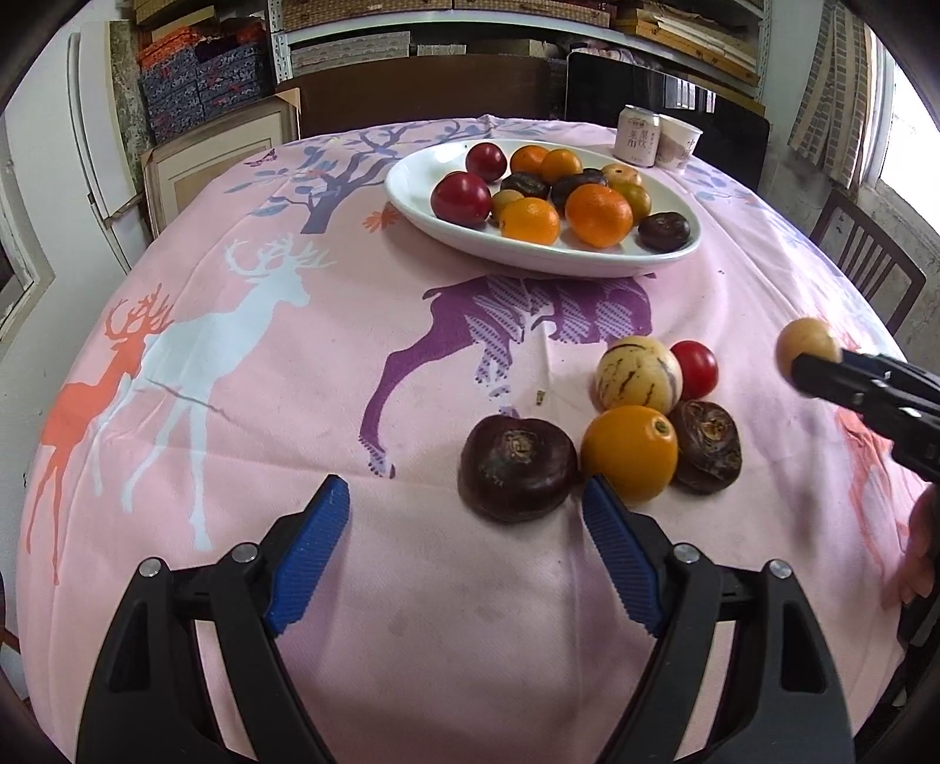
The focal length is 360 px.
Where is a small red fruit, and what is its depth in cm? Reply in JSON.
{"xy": [462, 200], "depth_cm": 21.4}
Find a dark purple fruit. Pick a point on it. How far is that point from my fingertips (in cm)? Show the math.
Where the fingertips would meet: at (464, 481), depth ≈ 13.1 cm
Dark purple fruit: at (517, 473), depth ≈ 11.7 cm
Forward = object depth - fingertip depth = 11.7 - 13.1 = -1.4 cm
Right of the fingertips ≈ 1.8 cm
Down from the fingertips ≈ -0.6 cm
Straight-line distance = √(forward² + right² + down²) = √((-1.4)² + 1.8² + (-0.6)²) = 2.4 cm
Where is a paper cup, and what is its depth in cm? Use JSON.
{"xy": [680, 136], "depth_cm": 35.9}
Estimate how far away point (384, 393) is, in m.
0.161
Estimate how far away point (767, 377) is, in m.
0.170
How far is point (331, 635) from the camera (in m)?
0.095
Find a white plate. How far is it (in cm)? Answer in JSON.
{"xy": [412, 178], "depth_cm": 26.1}
